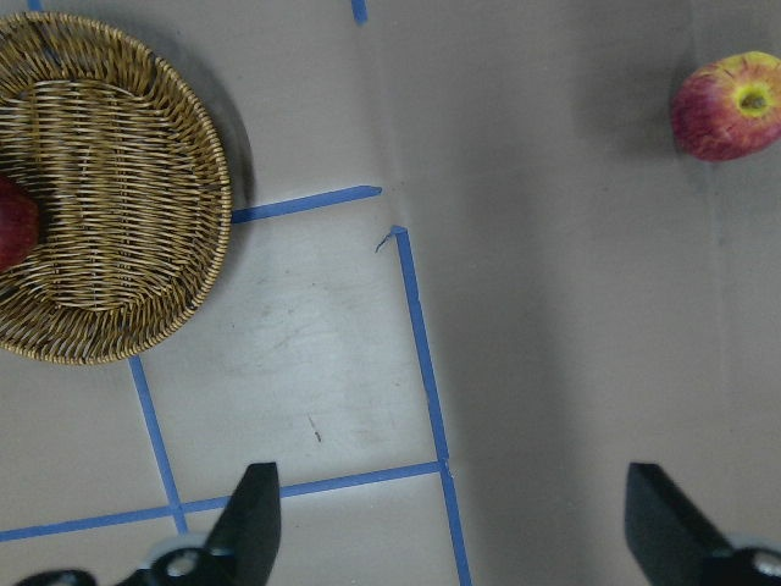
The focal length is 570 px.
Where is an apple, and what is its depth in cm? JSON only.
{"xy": [725, 112], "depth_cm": 36.7}
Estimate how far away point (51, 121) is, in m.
0.423
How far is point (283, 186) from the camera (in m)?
0.437
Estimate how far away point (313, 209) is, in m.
0.440
